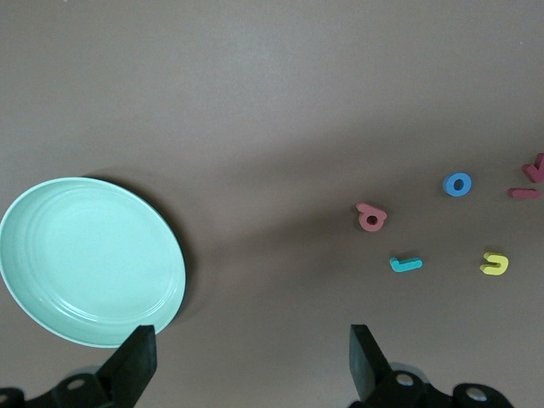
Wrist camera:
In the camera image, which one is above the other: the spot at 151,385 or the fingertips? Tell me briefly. The fingertips appear above the spot at 151,385 in the camera image.
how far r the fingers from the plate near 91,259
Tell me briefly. I'd put it at 27.6 centimeters.
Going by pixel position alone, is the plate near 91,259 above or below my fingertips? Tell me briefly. In the image, the plate near 91,259 is above the fingertips.
